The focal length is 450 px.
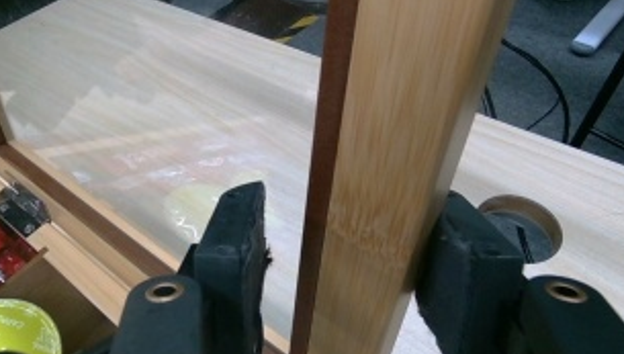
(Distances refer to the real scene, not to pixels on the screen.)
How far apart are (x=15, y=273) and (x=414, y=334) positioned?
192 millimetres

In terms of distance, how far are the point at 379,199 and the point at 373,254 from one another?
1.2 centimetres

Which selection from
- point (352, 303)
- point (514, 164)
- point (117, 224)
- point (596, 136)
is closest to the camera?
point (352, 303)

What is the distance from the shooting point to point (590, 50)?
140.9cm

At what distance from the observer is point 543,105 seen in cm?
129.2

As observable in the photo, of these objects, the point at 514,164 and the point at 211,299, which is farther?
the point at 514,164

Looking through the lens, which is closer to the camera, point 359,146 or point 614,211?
point 359,146

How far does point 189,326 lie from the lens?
0.195ft

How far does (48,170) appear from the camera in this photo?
0.694 feet

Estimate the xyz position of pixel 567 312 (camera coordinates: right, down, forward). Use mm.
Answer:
(36, 19, 63)

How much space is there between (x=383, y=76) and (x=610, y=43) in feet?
5.68

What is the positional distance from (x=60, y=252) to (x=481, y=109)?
1276mm

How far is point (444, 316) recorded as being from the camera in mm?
80

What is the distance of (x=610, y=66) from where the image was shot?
54.30 inches

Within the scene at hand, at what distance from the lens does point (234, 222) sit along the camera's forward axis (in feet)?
0.27

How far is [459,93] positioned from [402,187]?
0.02m

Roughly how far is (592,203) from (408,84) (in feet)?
0.88

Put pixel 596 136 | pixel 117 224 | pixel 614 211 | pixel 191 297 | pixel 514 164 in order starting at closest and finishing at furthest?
pixel 191 297 < pixel 117 224 < pixel 614 211 < pixel 514 164 < pixel 596 136

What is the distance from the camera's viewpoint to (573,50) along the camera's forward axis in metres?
1.43

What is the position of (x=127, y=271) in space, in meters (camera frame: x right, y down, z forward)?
(-0.074, 0.038, 0.176)

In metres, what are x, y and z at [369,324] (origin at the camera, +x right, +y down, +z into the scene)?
(0.012, 0.030, 0.089)

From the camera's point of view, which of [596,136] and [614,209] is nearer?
[614,209]

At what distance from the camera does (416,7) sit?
6.2cm
